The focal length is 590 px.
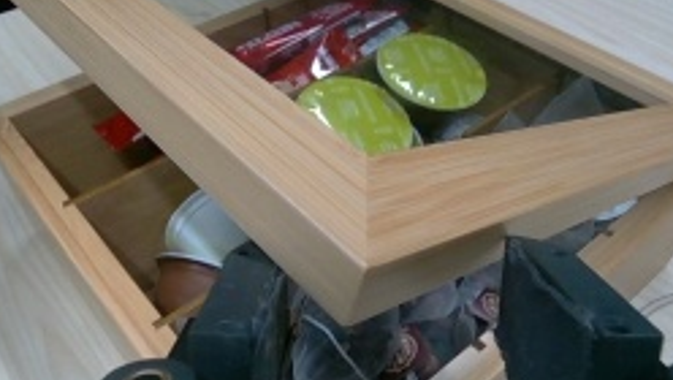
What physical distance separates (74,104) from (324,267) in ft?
0.739

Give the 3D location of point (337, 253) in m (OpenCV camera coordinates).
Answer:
(0.000, 0.009, 0.086)

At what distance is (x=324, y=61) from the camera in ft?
0.931

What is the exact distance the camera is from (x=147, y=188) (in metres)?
0.237

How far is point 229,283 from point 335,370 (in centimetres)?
10.7

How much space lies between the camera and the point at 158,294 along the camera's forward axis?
22.5 cm

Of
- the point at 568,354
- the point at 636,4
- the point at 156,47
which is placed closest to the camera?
the point at 568,354

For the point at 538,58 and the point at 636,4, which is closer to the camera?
the point at 538,58

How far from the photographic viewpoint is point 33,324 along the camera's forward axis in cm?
26.8

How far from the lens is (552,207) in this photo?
5.22 inches

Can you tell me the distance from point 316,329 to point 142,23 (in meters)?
0.097

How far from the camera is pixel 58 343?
0.261 m

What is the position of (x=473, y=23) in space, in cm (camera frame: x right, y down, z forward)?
(6.9, -8.3, 30.3)

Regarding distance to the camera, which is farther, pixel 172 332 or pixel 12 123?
pixel 12 123

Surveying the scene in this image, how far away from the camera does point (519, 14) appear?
0.299 metres

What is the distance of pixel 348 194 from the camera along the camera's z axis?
0.097 metres

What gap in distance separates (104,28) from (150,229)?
0.119 metres

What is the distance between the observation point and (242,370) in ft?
0.228

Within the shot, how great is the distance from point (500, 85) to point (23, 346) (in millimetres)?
248

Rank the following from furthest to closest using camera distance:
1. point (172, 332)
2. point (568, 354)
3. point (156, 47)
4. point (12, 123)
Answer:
point (12, 123) > point (172, 332) > point (156, 47) > point (568, 354)

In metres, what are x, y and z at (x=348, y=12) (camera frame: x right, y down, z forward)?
(0.006, -0.090, 0.309)
